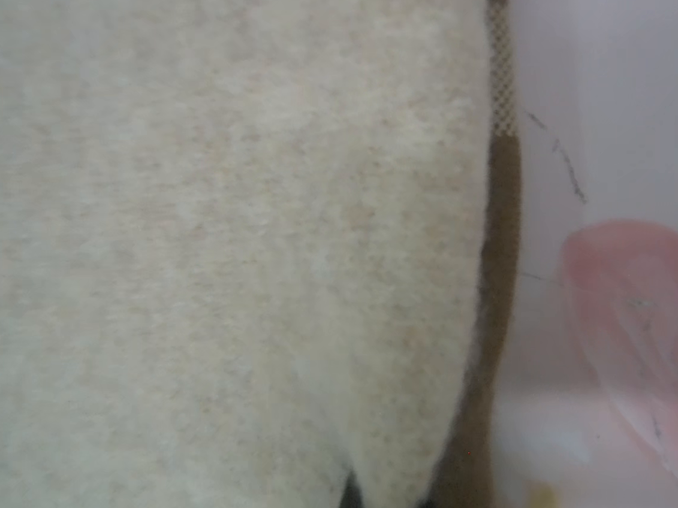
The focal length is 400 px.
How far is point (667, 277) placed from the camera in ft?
0.337

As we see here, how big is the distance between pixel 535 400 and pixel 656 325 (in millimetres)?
39

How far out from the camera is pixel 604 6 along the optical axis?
9.6cm

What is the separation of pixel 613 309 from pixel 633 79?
0.193ft

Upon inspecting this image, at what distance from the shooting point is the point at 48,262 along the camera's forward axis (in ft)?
0.381

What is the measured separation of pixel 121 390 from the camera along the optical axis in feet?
0.380

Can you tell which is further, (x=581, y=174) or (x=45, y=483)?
(x=45, y=483)

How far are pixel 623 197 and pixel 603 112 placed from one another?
0.022 meters

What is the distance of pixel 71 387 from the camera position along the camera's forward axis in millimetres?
120

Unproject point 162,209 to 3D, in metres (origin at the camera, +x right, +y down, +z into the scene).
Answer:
(-0.042, -0.011, 0.103)

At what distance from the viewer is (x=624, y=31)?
3.77 inches

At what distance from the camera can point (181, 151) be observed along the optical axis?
0.099m

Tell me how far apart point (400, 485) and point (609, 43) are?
11.2 centimetres

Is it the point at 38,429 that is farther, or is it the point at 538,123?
the point at 38,429

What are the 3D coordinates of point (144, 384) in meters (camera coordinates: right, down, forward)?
(-0.050, 0.031, 0.114)

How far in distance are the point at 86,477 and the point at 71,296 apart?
0.156 ft

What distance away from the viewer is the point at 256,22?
8.7cm

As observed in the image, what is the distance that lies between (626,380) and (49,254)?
16.3 cm

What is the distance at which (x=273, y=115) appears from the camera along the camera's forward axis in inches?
3.49

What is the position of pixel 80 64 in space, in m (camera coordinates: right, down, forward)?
(-0.064, -0.044, 0.106)
